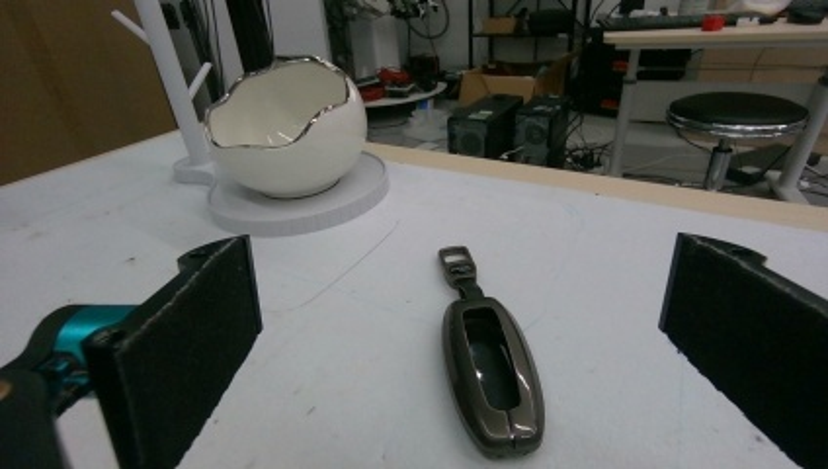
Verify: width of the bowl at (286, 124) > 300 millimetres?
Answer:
no
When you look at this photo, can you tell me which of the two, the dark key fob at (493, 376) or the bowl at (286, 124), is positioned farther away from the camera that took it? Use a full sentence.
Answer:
Given the dark key fob at (493, 376) and the bowl at (286, 124), the farther one from the lens is the bowl.
